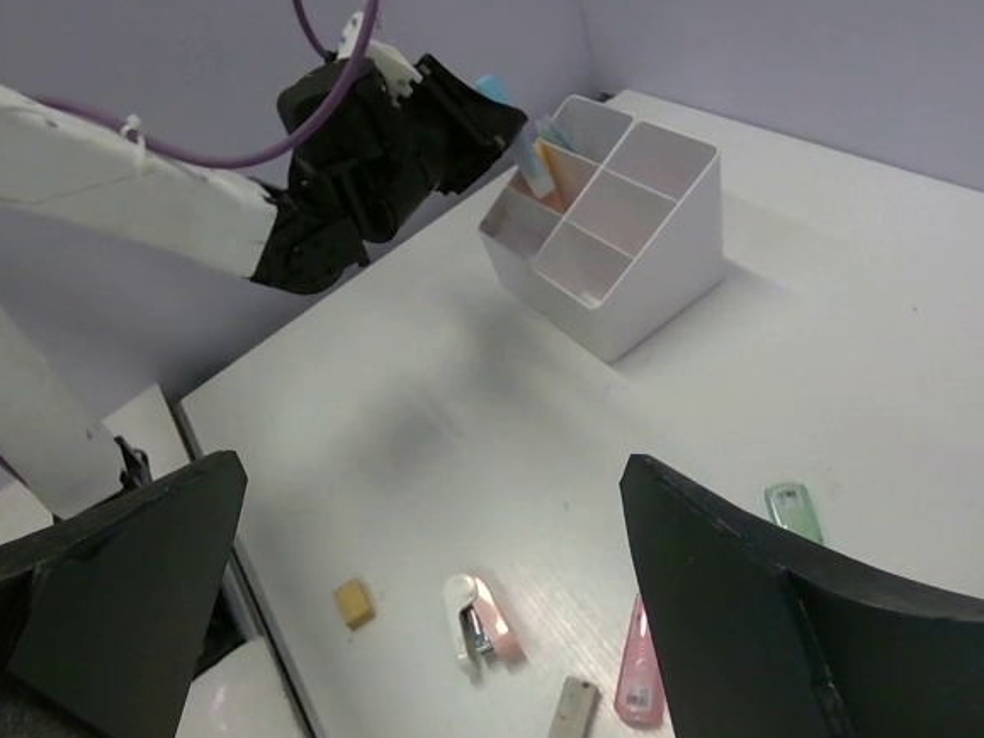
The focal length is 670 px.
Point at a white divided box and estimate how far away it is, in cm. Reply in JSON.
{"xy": [612, 266], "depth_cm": 56.9}
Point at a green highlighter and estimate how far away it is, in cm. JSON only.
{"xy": [789, 504], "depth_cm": 44.7}
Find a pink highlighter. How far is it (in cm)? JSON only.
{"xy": [638, 699], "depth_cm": 40.6}
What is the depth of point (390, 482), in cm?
59.1
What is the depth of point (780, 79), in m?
0.668
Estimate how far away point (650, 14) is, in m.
0.760
